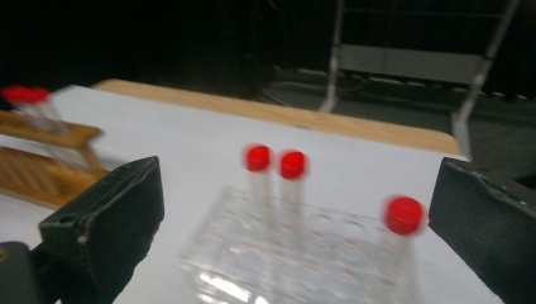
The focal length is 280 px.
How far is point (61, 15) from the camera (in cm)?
113.0
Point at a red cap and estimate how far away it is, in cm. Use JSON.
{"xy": [405, 210], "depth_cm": 14.8}
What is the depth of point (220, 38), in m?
1.52
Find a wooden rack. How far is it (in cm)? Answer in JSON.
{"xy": [43, 181], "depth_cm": 30.9}
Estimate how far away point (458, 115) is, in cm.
153.6
